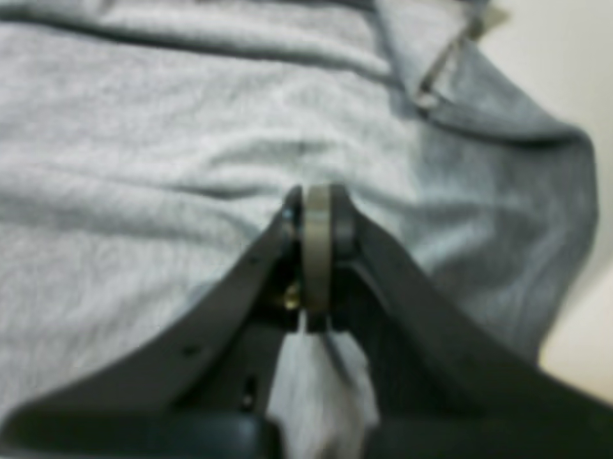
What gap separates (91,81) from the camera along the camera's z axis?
0.661 ft

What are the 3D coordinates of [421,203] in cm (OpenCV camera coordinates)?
(7.1, -1.6, 21.1)

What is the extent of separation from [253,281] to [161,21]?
197mm

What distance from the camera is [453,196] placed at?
8.25 inches

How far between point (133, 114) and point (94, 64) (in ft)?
0.119

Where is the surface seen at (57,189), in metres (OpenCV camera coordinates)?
(-0.133, -0.022, 0.194)

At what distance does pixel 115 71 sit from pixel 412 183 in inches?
7.23

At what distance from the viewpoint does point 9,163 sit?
19.3cm

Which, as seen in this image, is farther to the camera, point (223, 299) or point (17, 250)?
point (17, 250)

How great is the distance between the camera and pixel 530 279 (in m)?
0.216

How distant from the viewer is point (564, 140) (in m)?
0.224

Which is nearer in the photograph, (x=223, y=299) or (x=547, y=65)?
(x=223, y=299)

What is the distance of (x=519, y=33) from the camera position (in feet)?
0.757

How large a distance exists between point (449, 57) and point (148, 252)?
218mm

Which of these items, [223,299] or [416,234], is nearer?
[223,299]

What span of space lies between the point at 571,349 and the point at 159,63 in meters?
0.307

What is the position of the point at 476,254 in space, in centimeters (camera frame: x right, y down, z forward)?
(10.6, 1.5, 21.4)

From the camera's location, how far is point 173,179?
201 mm

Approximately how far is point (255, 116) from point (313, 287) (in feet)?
0.469

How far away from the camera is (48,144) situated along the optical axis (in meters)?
0.196

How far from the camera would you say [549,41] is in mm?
233
